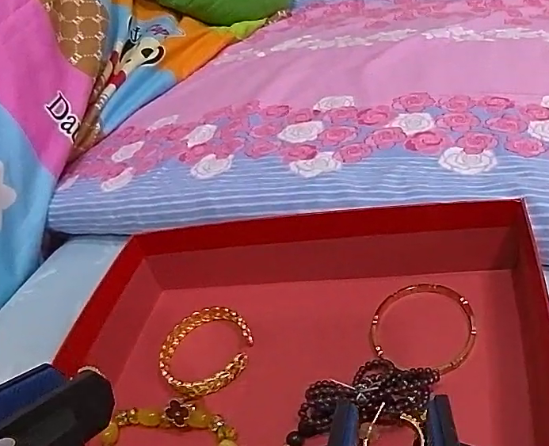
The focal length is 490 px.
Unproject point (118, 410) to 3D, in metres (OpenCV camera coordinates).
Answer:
(-0.092, 0.099, 0.251)

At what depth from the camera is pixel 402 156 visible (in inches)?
12.90

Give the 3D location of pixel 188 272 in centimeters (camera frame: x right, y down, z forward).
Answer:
(-5.8, 3.1, 32.1)

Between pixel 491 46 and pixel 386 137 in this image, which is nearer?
pixel 386 137

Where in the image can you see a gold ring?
(395, 445)

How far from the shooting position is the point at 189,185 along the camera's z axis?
1.244 feet

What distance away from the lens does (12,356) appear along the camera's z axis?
33.9cm

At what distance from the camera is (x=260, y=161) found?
37.4cm

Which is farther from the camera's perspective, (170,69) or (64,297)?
(170,69)

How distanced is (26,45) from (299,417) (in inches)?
18.74

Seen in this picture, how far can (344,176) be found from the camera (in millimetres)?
321

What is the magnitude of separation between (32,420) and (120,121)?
1.652 feet

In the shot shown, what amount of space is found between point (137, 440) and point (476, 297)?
0.200m

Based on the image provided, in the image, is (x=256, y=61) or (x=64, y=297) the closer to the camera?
(x=64, y=297)

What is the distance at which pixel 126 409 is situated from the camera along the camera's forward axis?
25.0 cm

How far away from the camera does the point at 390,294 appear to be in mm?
268

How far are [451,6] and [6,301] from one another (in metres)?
0.681

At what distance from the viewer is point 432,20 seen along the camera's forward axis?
0.608 m
